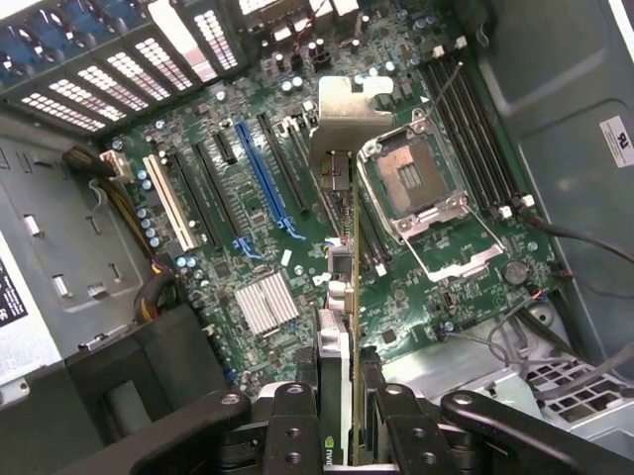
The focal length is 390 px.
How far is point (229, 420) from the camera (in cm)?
9.3
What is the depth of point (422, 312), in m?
0.343
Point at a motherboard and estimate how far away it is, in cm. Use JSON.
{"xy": [230, 198], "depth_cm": 33.9}
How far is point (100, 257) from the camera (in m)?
0.274
